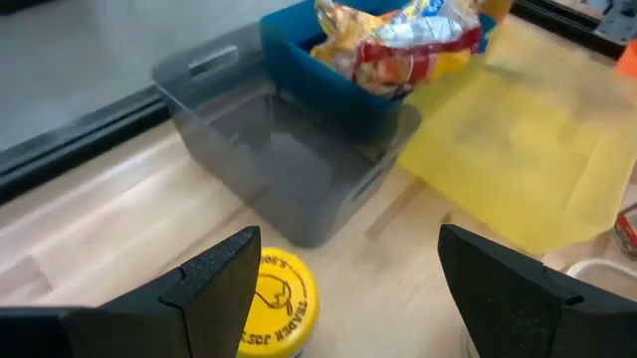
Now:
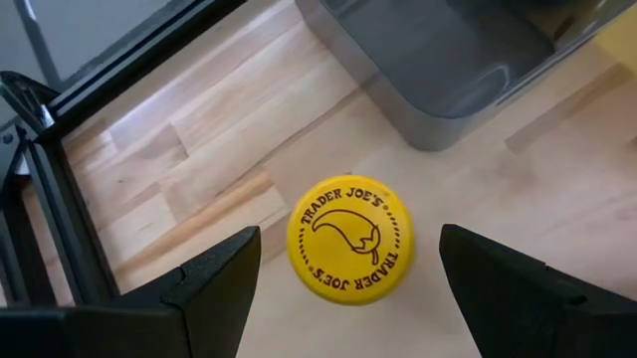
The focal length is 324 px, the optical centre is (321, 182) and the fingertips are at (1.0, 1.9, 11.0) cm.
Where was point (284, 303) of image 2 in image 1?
out of view
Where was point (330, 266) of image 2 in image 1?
[252, 326]
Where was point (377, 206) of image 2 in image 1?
[284, 268]
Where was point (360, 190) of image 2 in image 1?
[269, 257]
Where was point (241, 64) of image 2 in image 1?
[128, 190]
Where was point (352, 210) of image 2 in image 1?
[265, 272]
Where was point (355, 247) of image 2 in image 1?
[271, 303]
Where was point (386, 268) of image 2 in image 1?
[300, 316]
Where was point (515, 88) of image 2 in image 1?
[358, 187]
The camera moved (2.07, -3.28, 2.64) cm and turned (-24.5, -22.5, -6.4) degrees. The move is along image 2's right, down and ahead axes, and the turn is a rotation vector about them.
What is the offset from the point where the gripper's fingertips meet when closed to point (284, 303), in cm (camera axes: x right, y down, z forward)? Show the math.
Match in image 1: out of view, so can't triangulate
Depth ≈ 22.6 cm
Right of the camera = (x − centre x) × depth / focal length = (284 − 321) × 22.6 / 324 = -2.6 cm
Down from the camera = (y − centre y) × depth / focal length = (303 − 182) × 22.6 / 324 = 8.4 cm
Offset = (right, down, depth) − fingertips = (-2.6, 8.4, 22.6) − (1.0, 1.9, 11.0) = (-3.6, 6.5, 11.6) cm
If I closed now, would that point be between the fingertips? no
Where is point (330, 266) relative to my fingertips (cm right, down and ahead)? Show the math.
Match in image 1: (252, 326)
Lens distortion: small
With the camera's turn undone = (252, 326) rotated by (24.5, 22.5, 6.4) degrees = (376, 176)
Parallax in y = 176 − 266 = -90 px
Pixels from centre = 176 − 182 = -6 px
Depth = (focal length × move down − pixels from centre × move ahead) / parallax = (324 × (-3.28) − (-6) × 2.64) / (-90) = (-1062.72 − (-15.84)) / (-90) = -1046.88 / (-90) = 11.6 cm
Right of the camera = (x − centre x) × depth / focal length = (330 − 321) × 11.6 / 324 = 0.3 cm
Down from the camera = (y − centre y) × depth / focal length = (266 − 182) × 11.6 / 324 = 3.0 cm
Offset = (right, down, depth) − fingertips = (0.3, 3.0, 11.6) − (1.0, 1.9, 11.0) = (-0.7, 1.1, 0.6) cm
If I closed now, would that point be between the fingertips? maybe
